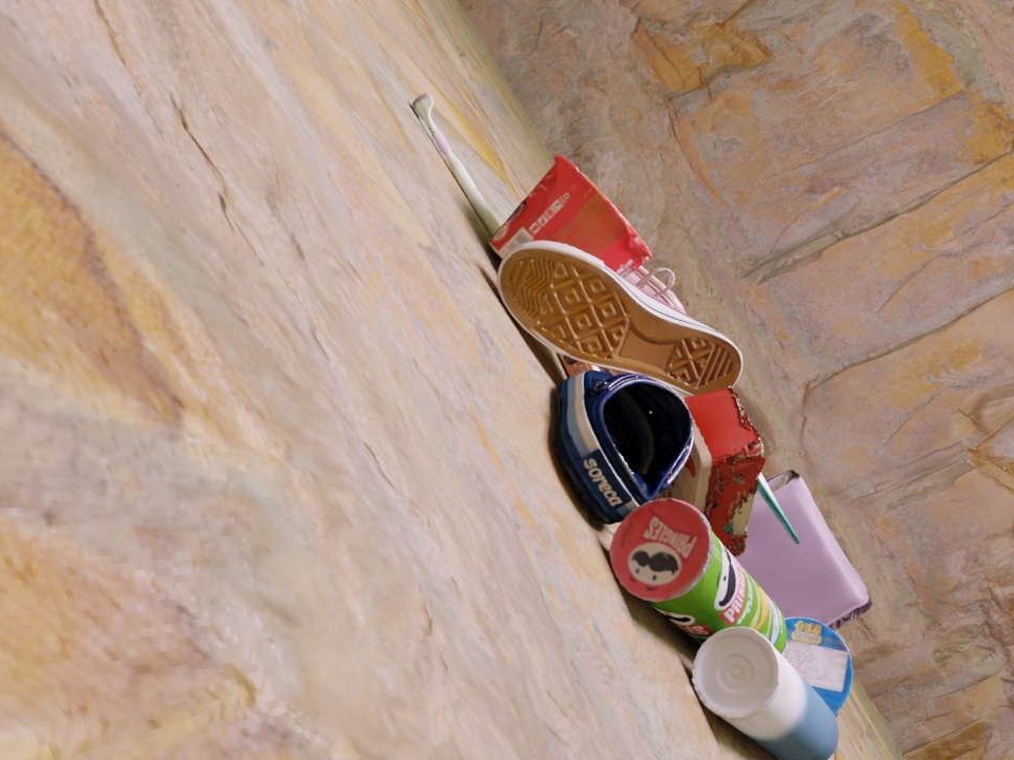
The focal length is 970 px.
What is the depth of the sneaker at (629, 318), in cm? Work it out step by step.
Opposite edges: (505, 256), (726, 388)
Actual span across the view ≈ 23.3 cm
Span in pixels = √((726 − 505)² + (388 − 256)²) = 257 px
Distance from the camera = focal length × actual span ÷ span in pixels = 970 × 23.3 ÷ 257 = 87.9 cm
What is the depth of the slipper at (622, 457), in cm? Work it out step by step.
Opposite edges: (618, 373), (618, 522)
Actual span across the view ≈ 11.9 cm
Span in pixels = 522 − 373 = 149 px
Distance from the camera = focal length × actual span ÷ span in pixels = 970 × 11.9 ÷ 149 = 77.5 cm
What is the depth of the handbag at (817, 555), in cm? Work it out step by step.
Opposite edges: (756, 494), (834, 628)
Actual span across the view ≈ 19.9 cm
Span in pixels = √((834 − 756)² + (628 − 494)²) = 155 px
Distance from the camera = focal length × actual span ÷ span in pixels = 970 × 19.9 ÷ 155 = 124.5 cm
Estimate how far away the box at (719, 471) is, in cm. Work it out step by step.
Opposite edges: (729, 388), (740, 554)
Actual span across the view ≈ 15.1 cm
Span in pixels = √((740 − 729)² + (554 − 388)²) = 166 px
Distance from the camera = focal length × actual span ÷ span in pixels = 970 × 15.1 ÷ 166 = 88.2 cm
